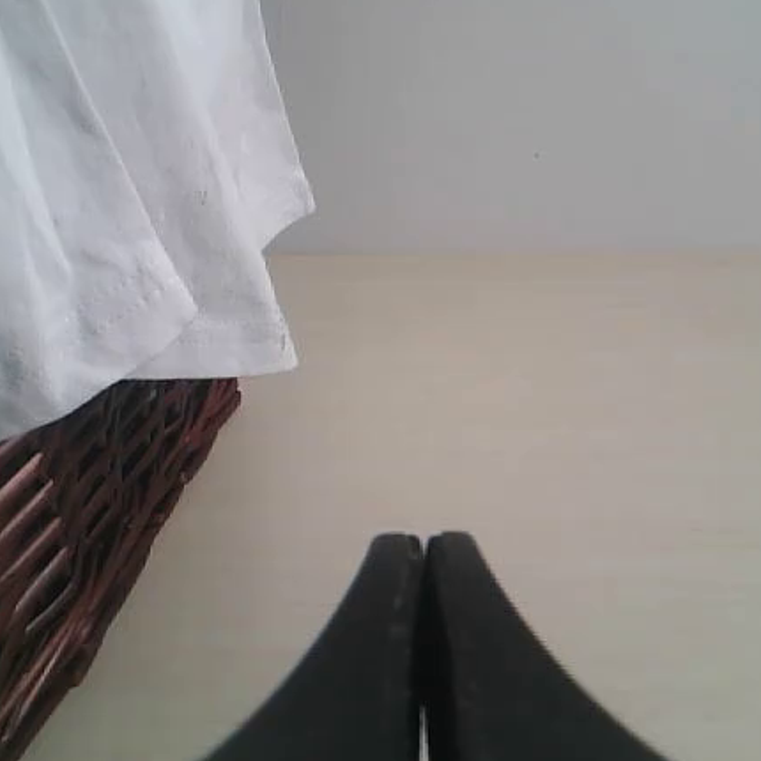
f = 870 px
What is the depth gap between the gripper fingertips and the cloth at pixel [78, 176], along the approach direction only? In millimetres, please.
119
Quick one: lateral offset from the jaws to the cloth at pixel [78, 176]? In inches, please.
3.3 to the left
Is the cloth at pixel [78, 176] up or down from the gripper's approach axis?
up
